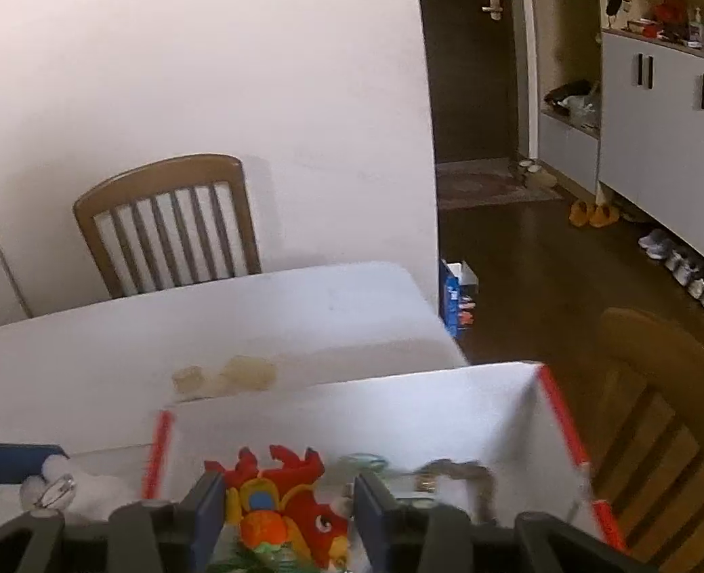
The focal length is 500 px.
* **the spot at [442, 137] depth value (centimetres):** 291.4
* **nearer item, the spot at [68, 487] vs the spot at [232, 51]:** spot at [68, 487]
* **the spot at [173, 319] vs the spot at [248, 566] depth delta (centimetres):** 33.9
